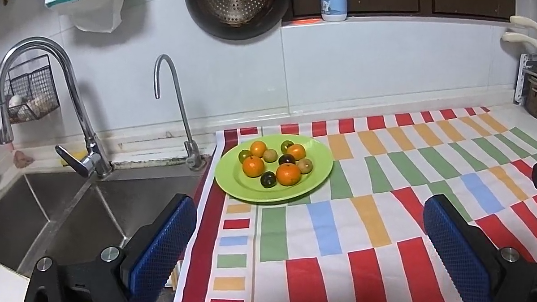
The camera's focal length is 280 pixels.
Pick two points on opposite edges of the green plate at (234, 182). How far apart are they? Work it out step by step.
Actual size ~ 21.8 cm
Edge pixels: (217, 182), (332, 154)
Size in the image = sqrt((332 - 217)**2 + (182 - 154)**2) = 118 px
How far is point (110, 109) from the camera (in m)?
0.584
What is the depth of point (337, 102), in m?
0.661
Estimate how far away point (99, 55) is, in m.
0.524
